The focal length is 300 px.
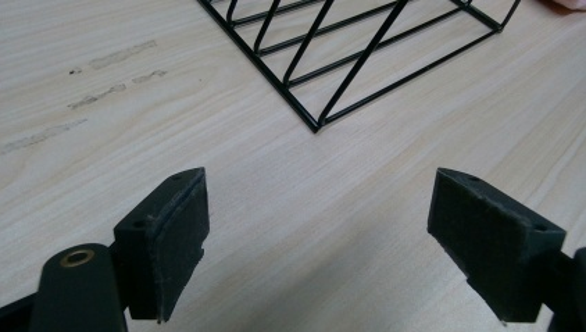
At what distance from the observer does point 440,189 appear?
0.089 meters

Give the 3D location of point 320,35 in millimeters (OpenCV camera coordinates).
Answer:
(19, -92, 211)

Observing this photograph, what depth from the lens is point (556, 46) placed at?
0.786 feet

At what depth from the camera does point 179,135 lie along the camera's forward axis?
154mm

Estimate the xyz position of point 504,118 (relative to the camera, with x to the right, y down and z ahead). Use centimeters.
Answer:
(13.5, -3.0, 19.1)

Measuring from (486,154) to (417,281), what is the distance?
0.091m

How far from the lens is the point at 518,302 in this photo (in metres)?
0.067

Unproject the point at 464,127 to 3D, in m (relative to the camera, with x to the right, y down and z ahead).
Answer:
(0.105, -0.024, 0.183)

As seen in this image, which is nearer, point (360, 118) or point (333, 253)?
point (333, 253)

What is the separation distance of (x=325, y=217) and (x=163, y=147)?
0.087 m

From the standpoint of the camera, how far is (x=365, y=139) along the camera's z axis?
0.169m

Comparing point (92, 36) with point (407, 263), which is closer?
point (407, 263)

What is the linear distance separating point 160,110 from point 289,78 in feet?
0.253

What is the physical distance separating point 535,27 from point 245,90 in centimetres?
25.4

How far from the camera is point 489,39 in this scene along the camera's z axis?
0.234 m

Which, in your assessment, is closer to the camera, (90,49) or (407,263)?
(407,263)

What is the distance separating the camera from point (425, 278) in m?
0.134

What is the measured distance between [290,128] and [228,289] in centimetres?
8.7

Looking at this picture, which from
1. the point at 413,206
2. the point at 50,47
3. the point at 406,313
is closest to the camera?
the point at 406,313

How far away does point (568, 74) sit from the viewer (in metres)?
0.223

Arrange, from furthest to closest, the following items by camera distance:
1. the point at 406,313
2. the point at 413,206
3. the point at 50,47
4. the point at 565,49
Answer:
the point at 565,49 > the point at 50,47 > the point at 413,206 > the point at 406,313

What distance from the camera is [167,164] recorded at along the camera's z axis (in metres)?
0.145

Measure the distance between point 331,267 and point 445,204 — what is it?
0.200ft
